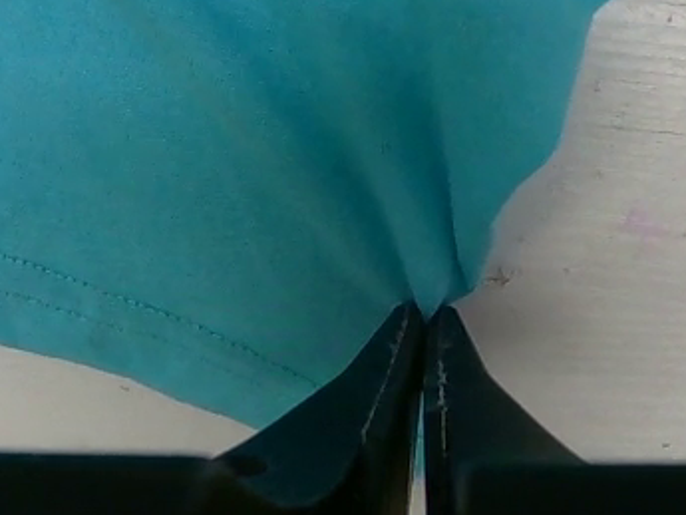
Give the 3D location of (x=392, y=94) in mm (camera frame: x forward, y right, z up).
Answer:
(125, 8, 26)

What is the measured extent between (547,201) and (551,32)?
3.1cm

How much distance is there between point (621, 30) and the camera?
11.4 cm

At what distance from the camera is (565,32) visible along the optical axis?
114 millimetres

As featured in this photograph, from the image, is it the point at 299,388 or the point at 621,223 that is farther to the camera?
the point at 299,388

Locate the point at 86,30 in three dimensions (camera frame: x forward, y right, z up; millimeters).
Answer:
(128, -40, 36)

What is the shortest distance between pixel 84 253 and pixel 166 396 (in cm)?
3.8

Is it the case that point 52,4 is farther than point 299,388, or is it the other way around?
point 299,388

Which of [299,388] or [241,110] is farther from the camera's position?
[299,388]

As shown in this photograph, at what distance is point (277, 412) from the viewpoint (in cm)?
16.7

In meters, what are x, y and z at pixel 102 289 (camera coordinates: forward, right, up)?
(0.156, -0.045, -0.006)

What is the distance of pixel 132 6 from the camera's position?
0.406 feet

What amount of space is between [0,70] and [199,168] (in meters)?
0.034

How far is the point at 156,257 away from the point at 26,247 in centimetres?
2.4

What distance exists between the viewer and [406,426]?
0.093m

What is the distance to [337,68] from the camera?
0.407ft

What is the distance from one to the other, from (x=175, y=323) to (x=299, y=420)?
2.77 inches

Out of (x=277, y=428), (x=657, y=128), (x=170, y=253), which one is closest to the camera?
(x=277, y=428)

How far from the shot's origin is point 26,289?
0.157 meters

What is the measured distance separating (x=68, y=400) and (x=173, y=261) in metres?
0.048

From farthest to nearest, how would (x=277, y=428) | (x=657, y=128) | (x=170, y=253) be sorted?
(x=170, y=253)
(x=657, y=128)
(x=277, y=428)

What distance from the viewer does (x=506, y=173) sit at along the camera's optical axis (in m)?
0.129

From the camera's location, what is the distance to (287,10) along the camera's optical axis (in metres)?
0.120
